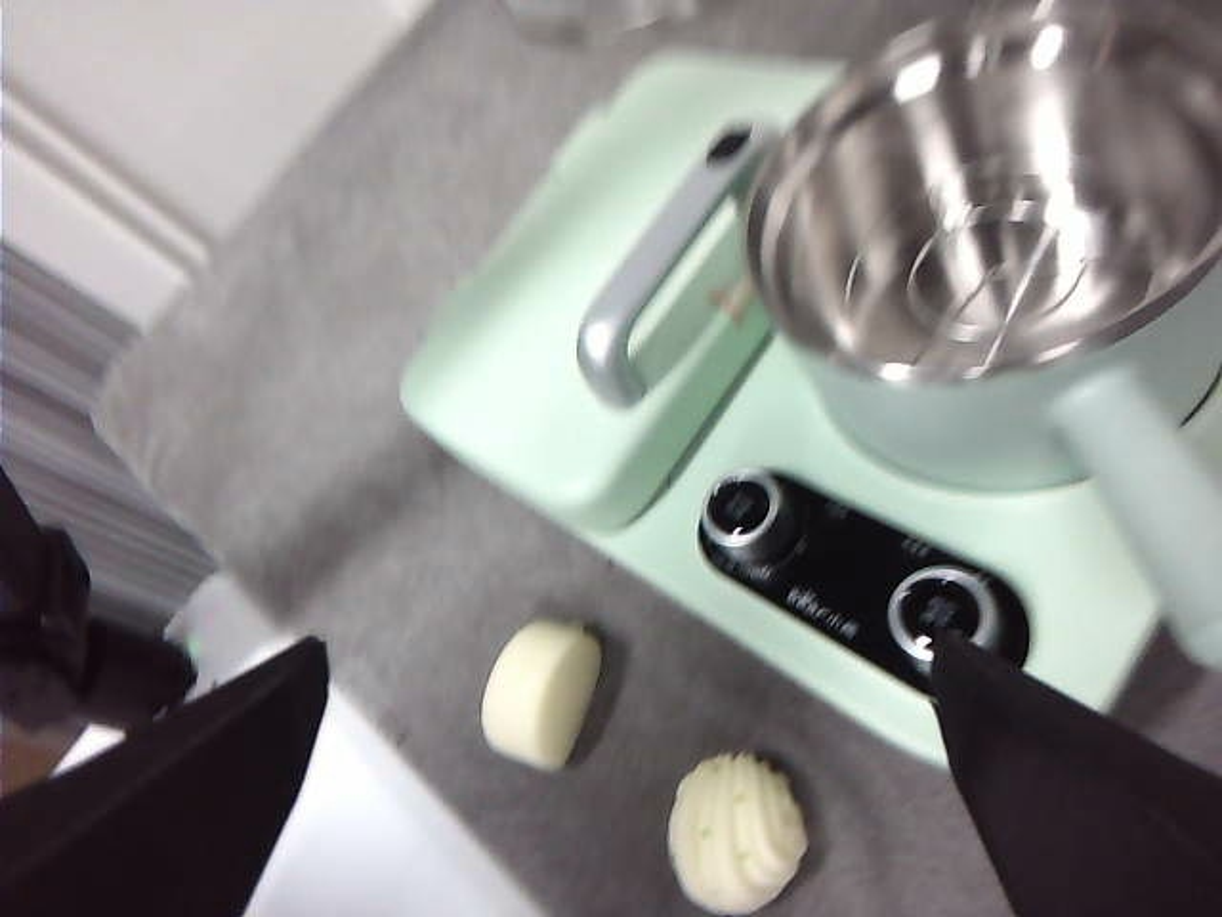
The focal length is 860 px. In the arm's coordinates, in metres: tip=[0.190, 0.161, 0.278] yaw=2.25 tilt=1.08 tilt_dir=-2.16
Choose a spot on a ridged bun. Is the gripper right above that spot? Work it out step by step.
Ridged bun: pixel (736, 833)
Going straight down, the gripper lands: below the image
Offset right in the image ≈ -0.077 m
Offset up in the image ≈ 0.030 m
Image right, in the arm's axes = (cos(yaw), sin(yaw)) = (cos(2.25), sin(2.25)) = (-0.628, 0.778)
Image up, in the arm's axes = (-sin(yaw), cos(yaw)) = (-0.778, -0.628)
Move = offset right × image right + offset up × image up = -0.077 × (-0.628, 0.778) + 0.030 × (-0.778, -0.628) = (0.025, -0.079) m
Goal = tip + move = (0.190, 0.161) + (0.025, -0.079) = (0.215, 0.082) m
Distance to move = √(0.025² + (-0.079)²) = 0.083 m
Lined up (within 0.02 m)? 0.083 ≥ 0.02, so no
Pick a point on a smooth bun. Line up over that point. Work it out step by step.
Smooth bun: pixel (539, 694)
Going straight down, the gripper lands: below the image
Offset right in the image ≈ -0.158 m
Offset up in the image ≈ 0.091 m
Image right, in the arm's axes = (cos(yaw), sin(yaw)) = (cos(2.25), sin(2.25)) = (-0.628, 0.778)
Image up, in the arm's axes = (-sin(yaw), cos(yaw)) = (-0.778, -0.628)
Move = offset right × image right + offset up × image up = -0.158 × (-0.628, 0.778) + 0.091 × (-0.778, -0.628) = (0.028, -0.180) m
Goal = tip + move = (0.190, 0.161) + (0.028, -0.180) = (0.218, -0.019) m
Distance to move = √(0.028² + (-0.180)²) = 0.182 m
Lined up already (within 0.02 m)? 0.182 ≥ 0.02, so no
